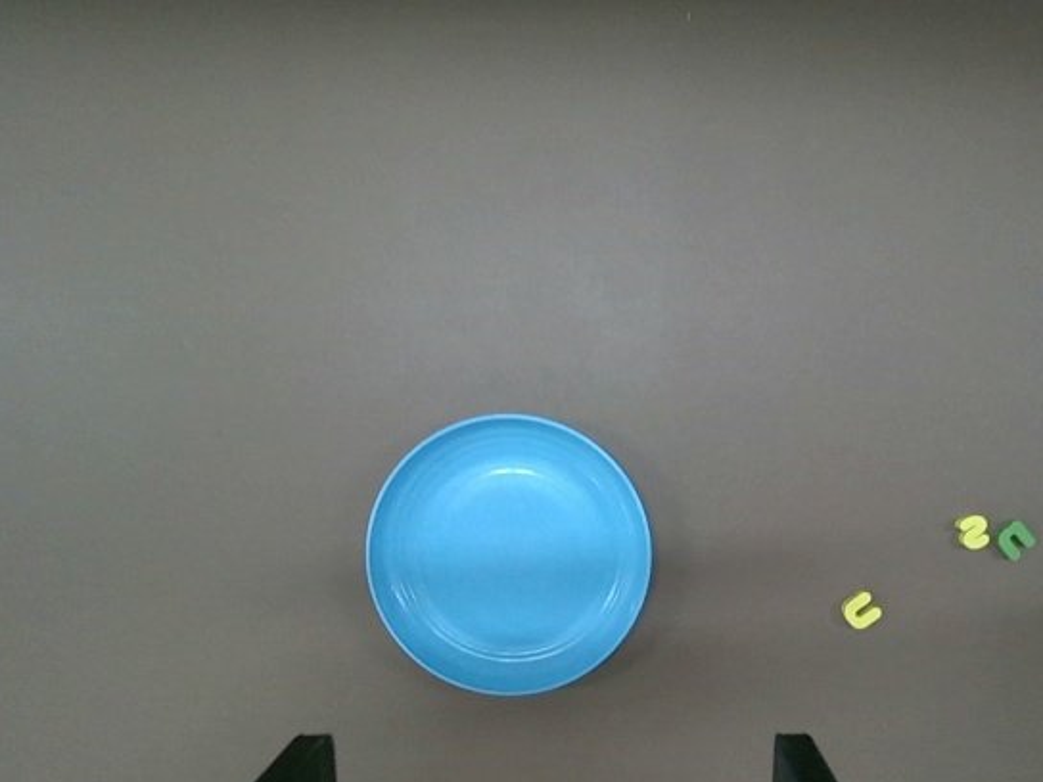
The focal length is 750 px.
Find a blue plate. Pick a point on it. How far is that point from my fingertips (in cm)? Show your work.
Where the fingertips would meet: at (557, 749), depth ~ 16.4 cm
Blue plate: at (510, 554), depth ~ 53.2 cm
Ahead = object depth - fingertip depth = 53.2 - 16.4 = 36.8 cm
Right of the fingertips ~ -5.6 cm
Down from the fingertips ~ 0.0 cm
Total distance = sqrt(ahead**2 + right**2 + down**2) = sqrt(36.8**2 + (-5.6)**2 + 0.0**2) = 37.2 cm
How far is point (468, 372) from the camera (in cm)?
52.7
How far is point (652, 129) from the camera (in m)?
0.518
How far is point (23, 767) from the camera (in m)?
0.539
